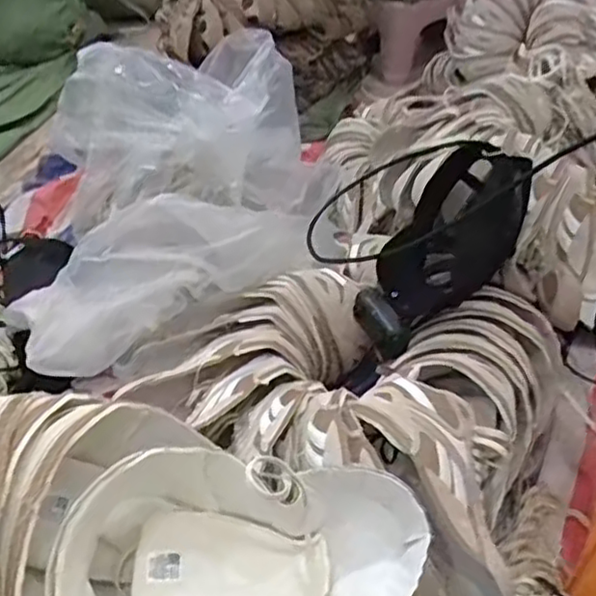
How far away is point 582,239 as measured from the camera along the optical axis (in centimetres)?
83.6

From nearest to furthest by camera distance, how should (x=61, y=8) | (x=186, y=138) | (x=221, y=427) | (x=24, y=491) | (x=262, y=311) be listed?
(x=24, y=491) < (x=221, y=427) < (x=262, y=311) < (x=186, y=138) < (x=61, y=8)

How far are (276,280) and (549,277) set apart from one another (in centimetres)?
35.1

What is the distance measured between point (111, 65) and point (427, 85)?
0.673 metres

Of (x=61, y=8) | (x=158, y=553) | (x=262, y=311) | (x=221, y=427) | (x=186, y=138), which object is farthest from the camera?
(x=61, y=8)

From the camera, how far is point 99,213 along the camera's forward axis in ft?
3.428

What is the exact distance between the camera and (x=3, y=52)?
1761 mm

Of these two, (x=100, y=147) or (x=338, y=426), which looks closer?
(x=338, y=426)

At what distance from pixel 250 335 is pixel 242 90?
0.385 meters

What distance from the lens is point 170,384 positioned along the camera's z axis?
2.681 feet

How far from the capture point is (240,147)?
103.0 centimetres

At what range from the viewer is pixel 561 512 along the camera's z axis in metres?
0.810

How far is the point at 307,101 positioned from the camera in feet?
4.892

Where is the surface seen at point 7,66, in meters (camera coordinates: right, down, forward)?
(-0.743, -0.592, 1.748)

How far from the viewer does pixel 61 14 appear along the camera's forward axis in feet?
5.863

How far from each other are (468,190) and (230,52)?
0.491m

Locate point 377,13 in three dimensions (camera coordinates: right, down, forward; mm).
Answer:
(176, -630, 1523)

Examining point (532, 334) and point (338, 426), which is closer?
point (338, 426)

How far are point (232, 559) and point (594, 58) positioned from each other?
908mm

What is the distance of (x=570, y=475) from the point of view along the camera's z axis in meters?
0.833

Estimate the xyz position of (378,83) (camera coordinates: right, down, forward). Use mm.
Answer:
(182, -485, 1552)

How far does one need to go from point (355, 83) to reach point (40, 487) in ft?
4.352

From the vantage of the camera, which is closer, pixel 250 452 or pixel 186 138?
pixel 250 452
